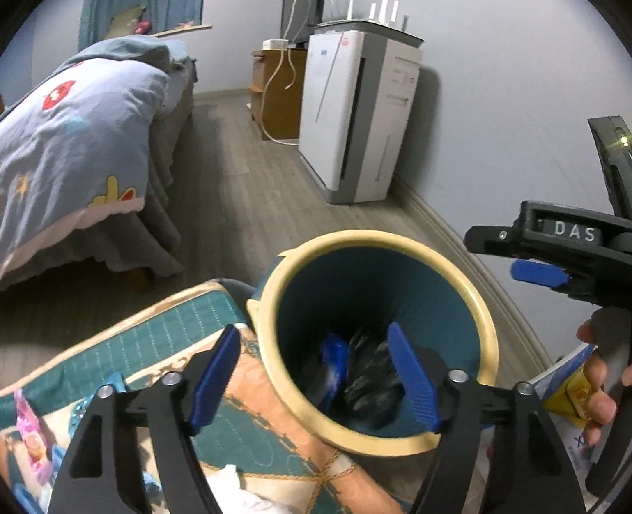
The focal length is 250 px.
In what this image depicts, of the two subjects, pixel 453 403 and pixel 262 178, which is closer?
pixel 453 403

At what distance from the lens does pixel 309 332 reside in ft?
1.26

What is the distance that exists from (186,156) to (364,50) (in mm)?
930

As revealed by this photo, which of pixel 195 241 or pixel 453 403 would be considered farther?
pixel 195 241

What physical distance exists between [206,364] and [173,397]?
1.9cm

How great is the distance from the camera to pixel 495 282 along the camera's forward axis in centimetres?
55.6

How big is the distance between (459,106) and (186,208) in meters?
0.90

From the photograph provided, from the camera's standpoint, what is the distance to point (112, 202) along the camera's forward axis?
10.12 inches

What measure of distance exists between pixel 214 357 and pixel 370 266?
0.916ft

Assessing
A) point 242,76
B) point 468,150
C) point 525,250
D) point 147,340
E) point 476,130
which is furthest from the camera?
point 242,76

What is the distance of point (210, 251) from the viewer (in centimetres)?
62.4

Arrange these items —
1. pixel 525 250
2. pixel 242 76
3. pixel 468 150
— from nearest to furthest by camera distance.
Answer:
pixel 525 250 → pixel 468 150 → pixel 242 76

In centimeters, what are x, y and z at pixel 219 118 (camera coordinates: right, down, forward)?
(-69.5, -100.2, 152.7)

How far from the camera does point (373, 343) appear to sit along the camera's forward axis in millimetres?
400

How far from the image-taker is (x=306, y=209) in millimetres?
801

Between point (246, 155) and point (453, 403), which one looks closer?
point (453, 403)

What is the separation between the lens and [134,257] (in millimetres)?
407

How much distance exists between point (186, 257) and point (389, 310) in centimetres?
51.2

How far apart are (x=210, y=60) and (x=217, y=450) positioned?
9.966 ft

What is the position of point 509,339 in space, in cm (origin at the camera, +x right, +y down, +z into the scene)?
(52.2, 21.8, 50.7)

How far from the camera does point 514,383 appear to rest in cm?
42.3

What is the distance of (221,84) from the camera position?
2.16 meters

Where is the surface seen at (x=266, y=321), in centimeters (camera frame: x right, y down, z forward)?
(-4.3, 5.6, 21.3)
